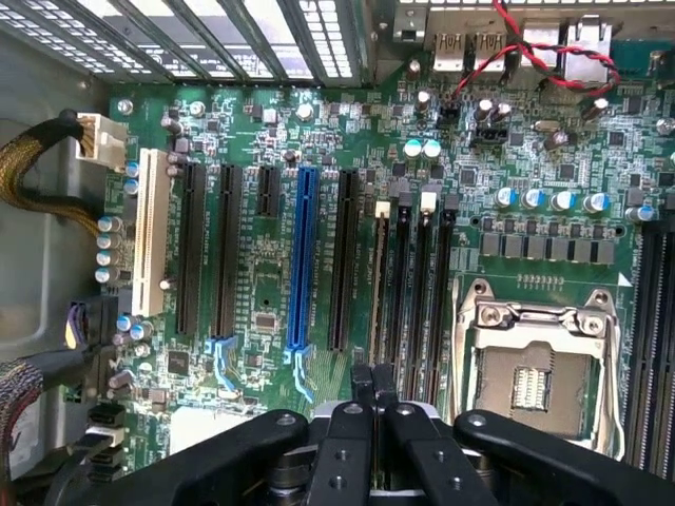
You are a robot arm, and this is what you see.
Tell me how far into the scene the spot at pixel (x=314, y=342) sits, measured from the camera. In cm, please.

21.6 centimetres

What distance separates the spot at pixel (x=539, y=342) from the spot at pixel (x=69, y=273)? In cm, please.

23.9 centimetres

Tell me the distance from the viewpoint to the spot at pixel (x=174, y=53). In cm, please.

18.6 centimetres

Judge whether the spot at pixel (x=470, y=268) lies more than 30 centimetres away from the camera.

no

